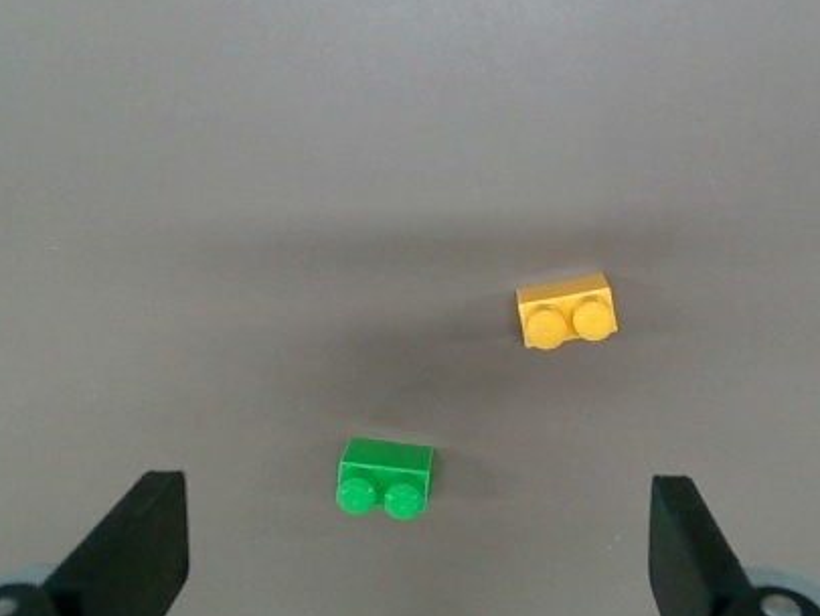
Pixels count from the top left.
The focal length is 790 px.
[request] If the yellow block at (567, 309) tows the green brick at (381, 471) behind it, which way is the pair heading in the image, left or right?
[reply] right
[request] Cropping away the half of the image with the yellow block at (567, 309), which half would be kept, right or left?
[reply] left
